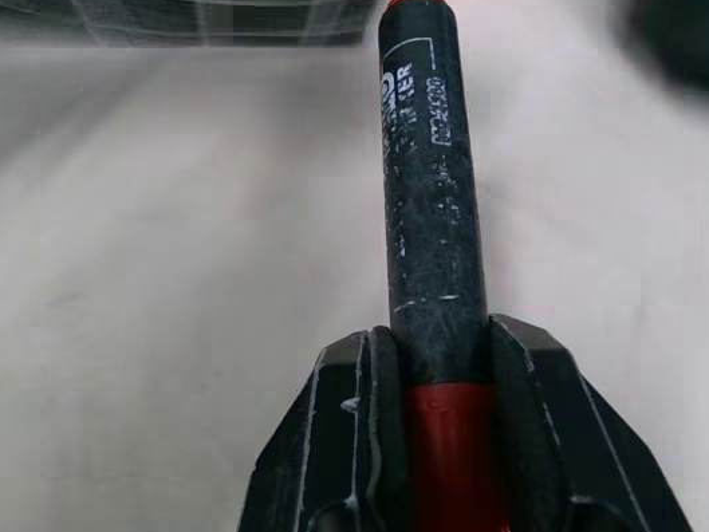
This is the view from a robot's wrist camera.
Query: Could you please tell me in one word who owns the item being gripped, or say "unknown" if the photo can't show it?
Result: Unknown
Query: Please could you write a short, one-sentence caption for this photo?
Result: A gripper holds a worn black and red marker above a pale surface.
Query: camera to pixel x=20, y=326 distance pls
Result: Looks like 6.8 inches.
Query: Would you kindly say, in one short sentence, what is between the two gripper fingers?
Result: A black and red marker is between the two gripper fingers.
